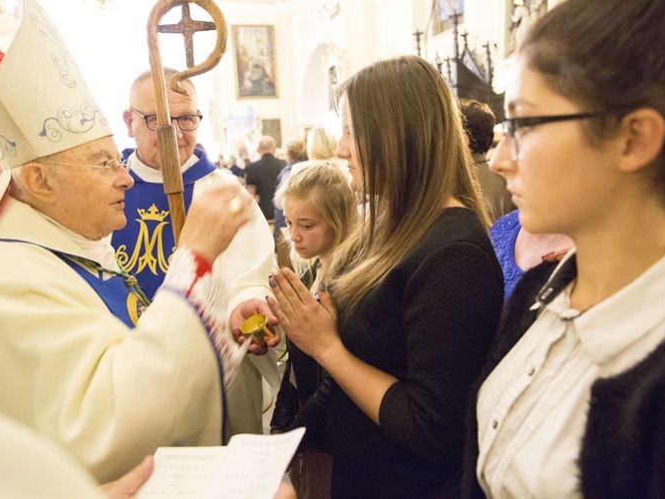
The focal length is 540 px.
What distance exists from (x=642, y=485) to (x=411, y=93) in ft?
3.17

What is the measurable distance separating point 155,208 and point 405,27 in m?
8.37

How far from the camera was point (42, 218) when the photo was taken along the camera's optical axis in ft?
4.74

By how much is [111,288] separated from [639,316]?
4.39 ft

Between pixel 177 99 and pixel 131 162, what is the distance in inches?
17.4

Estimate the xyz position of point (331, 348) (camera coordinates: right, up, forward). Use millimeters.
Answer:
(-2, -252, 1384)

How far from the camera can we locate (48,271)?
1337 millimetres

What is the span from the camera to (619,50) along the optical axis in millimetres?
870

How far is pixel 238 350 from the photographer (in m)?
1.53

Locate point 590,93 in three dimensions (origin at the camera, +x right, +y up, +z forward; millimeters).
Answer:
(431, 261, 909)

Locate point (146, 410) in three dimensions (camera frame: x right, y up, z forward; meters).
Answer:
(-0.40, -0.35, 1.17)

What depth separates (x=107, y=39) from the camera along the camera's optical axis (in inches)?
553

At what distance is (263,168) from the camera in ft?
24.9

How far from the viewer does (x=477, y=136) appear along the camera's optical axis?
9.38 feet

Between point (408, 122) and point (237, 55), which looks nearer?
point (408, 122)

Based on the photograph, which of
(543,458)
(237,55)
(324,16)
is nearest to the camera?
(543,458)

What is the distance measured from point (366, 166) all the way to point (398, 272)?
0.31 meters

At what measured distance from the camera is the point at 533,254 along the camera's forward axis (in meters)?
1.85

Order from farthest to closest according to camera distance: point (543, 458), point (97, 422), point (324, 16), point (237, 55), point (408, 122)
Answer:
point (237, 55), point (324, 16), point (408, 122), point (97, 422), point (543, 458)

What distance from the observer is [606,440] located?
2.79ft

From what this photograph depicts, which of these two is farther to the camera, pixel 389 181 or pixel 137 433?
pixel 389 181

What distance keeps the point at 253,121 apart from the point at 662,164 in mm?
15507

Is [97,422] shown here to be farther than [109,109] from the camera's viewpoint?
No
